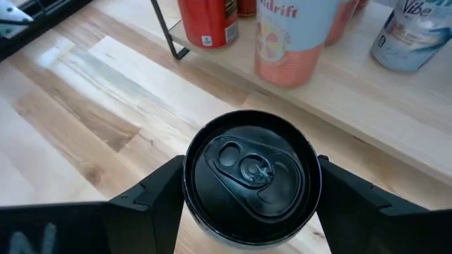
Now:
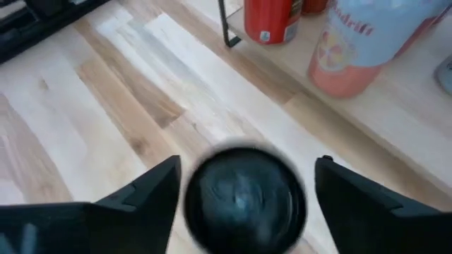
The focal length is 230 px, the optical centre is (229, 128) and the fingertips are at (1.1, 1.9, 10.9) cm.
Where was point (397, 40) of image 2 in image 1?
[325, 18]
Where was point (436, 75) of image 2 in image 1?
[371, 54]
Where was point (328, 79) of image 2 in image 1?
[274, 70]
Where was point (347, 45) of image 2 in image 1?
[280, 31]
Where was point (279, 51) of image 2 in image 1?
[225, 54]
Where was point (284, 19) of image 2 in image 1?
[222, 21]
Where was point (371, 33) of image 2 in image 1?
[296, 14]
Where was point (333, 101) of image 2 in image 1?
[285, 92]
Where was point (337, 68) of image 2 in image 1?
[278, 57]
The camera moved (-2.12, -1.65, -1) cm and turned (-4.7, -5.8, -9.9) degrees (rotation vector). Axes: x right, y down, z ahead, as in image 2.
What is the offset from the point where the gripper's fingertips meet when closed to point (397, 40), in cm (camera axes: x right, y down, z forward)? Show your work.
Match in image 1: (325, 18)
Lens distortion: small
With the camera's turn undone = (325, 18) rotated by (4.7, 5.8, 9.9) degrees = (380, 9)
Parallax in y = 9 - 40 = -31 px
Pixels from centre = 9 - 128 = -119 px
Depth = (focal length * move down - pixels from centre * move ahead) / parallax = (230 * (-1.65) - (-119) * (-1)) / (-31) = (-379.5 - 119) / (-31) = -498.5 / (-31) = 16.1 cm
Right of the camera ~ 12.0 cm
Down from the camera ~ -6.3 cm
From the fingertips = (right, down, depth) - fingertips = (12.0, -6.3, 16.1) - (1.1, 1.9, 10.9) = (10.9, -8.2, 5.2) cm
If I closed now, would that point be between the fingertips? no
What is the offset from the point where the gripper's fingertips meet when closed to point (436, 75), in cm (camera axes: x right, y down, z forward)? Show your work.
Match in image 1: (371, 54)
Lens distortion: small
With the camera's turn undone = (371, 54) rotated by (4.7, 5.8, 9.9) degrees = (424, 57)
Parallax in y = 57 - 75 = -18 px
Pixels from centre = 57 - 128 = -71 px
Depth = (focal length * move down - pixels from centre * move ahead) / parallax = (230 * (-1.65) - (-71) * (-1)) / (-18) = (-379.5 - 71) / (-18) = -450.5 / (-18) = 25.0 cm
Right of the camera ~ 22.9 cm
Down from the camera ~ -5.8 cm
From the fingertips = (right, down, depth) - fingertips = (22.9, -5.8, 25.0) - (1.1, 1.9, 10.9) = (21.8, -7.7, 14.1) cm
If I closed now, would that point be between the fingertips? no
